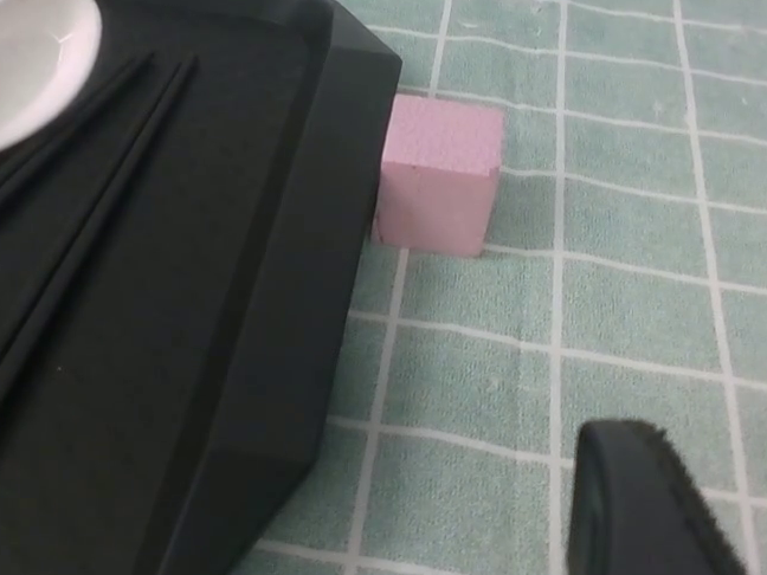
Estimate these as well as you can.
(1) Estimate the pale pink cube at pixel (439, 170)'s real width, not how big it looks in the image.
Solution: Close to 35 millimetres.
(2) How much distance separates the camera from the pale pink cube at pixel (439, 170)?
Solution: Somewhere near 324 millimetres.
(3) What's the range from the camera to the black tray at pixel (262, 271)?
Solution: Approximately 294 millimetres.
